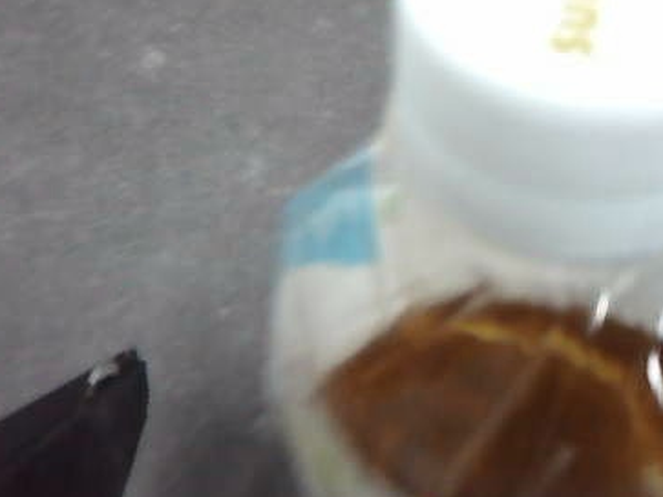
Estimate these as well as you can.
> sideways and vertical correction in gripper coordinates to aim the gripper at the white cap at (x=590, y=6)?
right 2.0 centimetres, up 4.9 centimetres
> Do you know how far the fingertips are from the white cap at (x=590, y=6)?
6.0 centimetres
